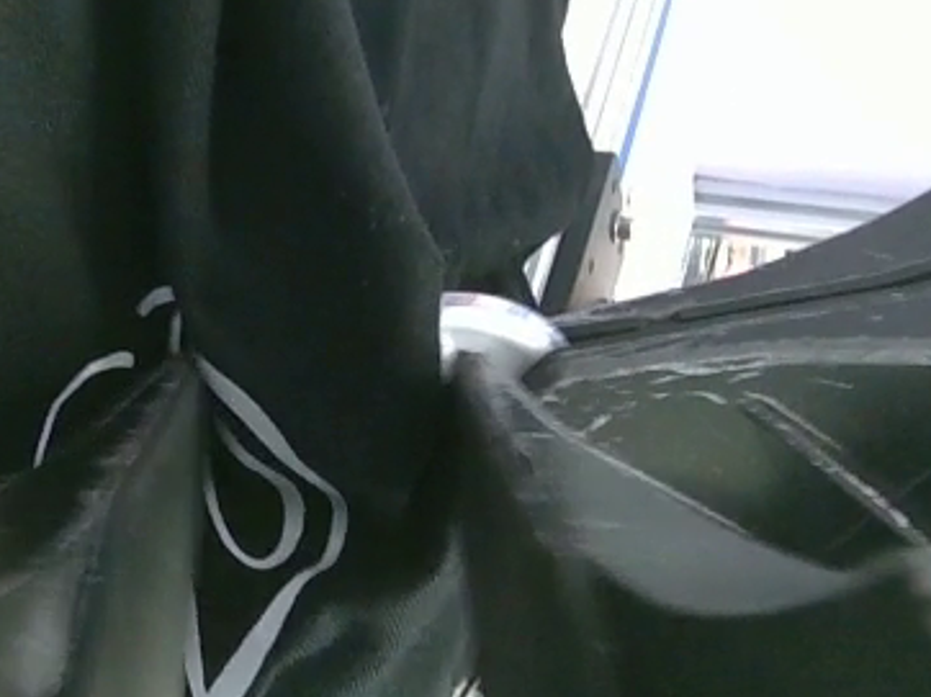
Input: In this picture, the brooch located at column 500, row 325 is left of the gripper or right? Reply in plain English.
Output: With respect to the fingers, the brooch located at column 500, row 325 is located on the right.
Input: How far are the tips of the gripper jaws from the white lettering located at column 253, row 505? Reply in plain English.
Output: The Euclidean distance from the gripper fingertips to the white lettering located at column 253, row 505 is 0.022 meters.
